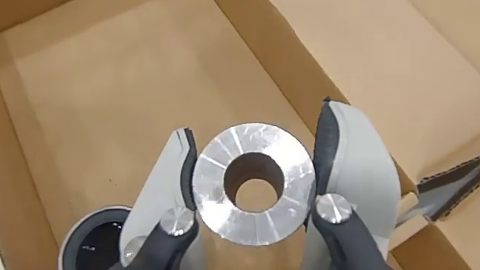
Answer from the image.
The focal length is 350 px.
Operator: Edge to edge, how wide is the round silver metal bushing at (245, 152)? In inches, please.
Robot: 1.5
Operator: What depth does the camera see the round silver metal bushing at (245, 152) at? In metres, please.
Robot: 0.113
